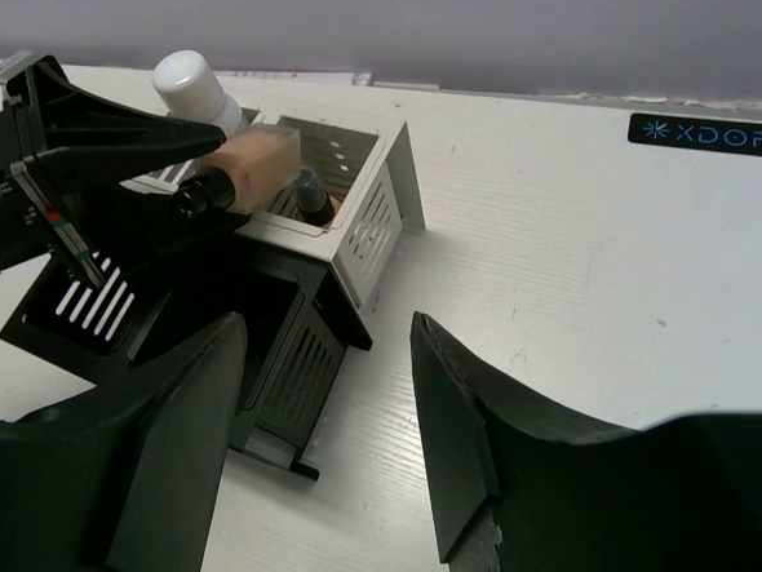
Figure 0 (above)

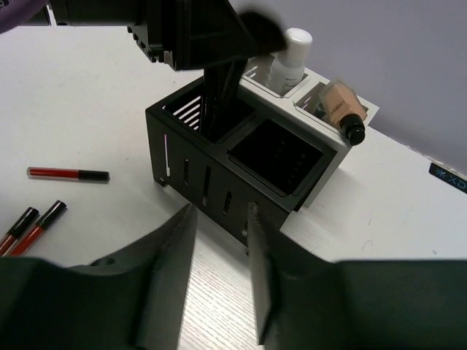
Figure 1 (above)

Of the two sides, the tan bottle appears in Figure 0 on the left.
